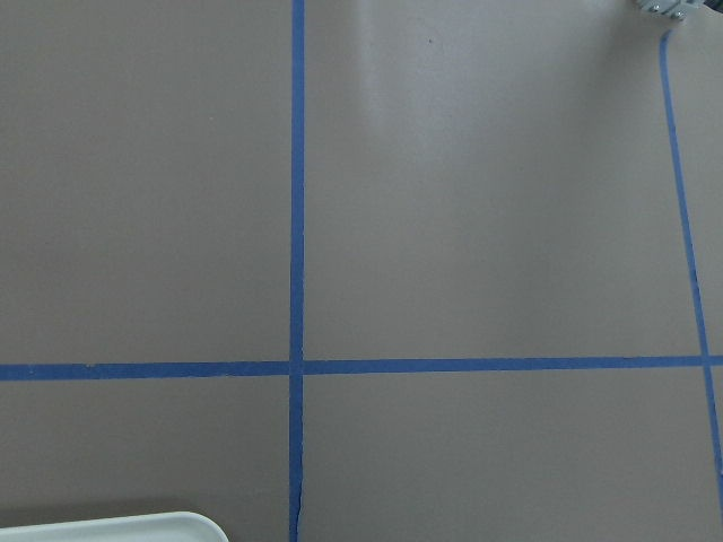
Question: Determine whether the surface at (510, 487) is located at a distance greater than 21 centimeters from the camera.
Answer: Yes

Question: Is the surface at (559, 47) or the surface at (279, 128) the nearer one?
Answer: The surface at (279, 128)

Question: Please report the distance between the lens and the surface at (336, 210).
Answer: Approximately 41.0 centimeters

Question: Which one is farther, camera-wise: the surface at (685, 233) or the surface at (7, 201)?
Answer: The surface at (685, 233)

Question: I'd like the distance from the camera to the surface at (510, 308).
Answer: Approximately 44.6 centimeters

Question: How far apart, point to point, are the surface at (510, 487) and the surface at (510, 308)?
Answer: Approximately 14.3 centimeters

